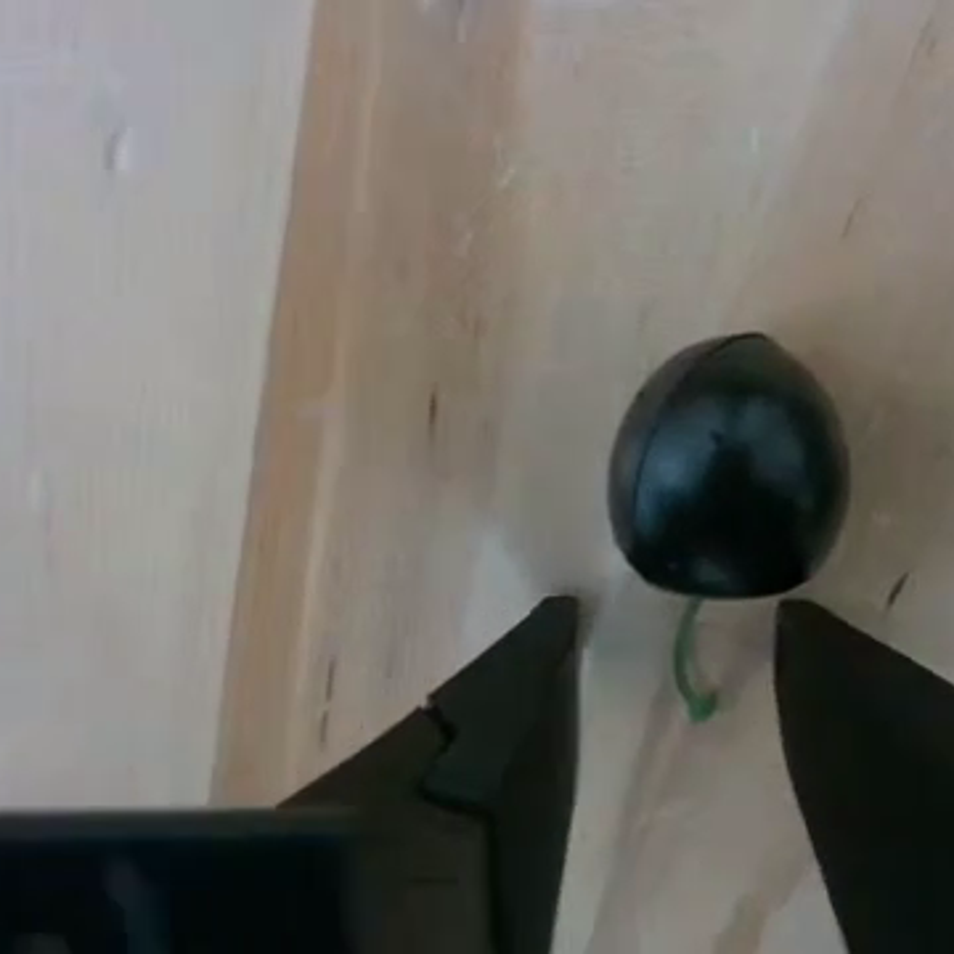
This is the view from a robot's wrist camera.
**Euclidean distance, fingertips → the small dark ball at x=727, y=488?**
roughly 3.0 centimeters

